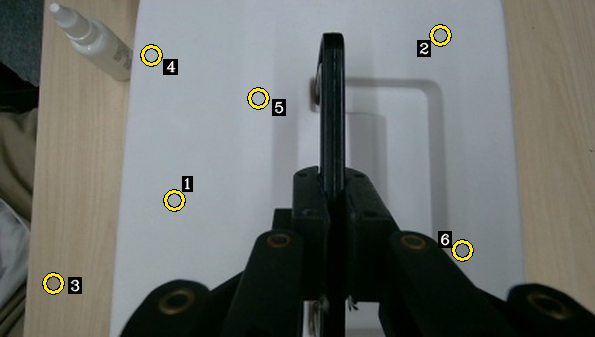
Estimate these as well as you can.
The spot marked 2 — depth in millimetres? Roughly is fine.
146

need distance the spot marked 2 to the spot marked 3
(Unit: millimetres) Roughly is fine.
350

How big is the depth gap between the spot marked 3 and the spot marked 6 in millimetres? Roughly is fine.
136

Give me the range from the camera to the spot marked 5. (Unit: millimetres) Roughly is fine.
142

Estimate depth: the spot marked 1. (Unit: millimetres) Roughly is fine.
135

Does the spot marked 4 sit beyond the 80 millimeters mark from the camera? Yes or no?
Yes.

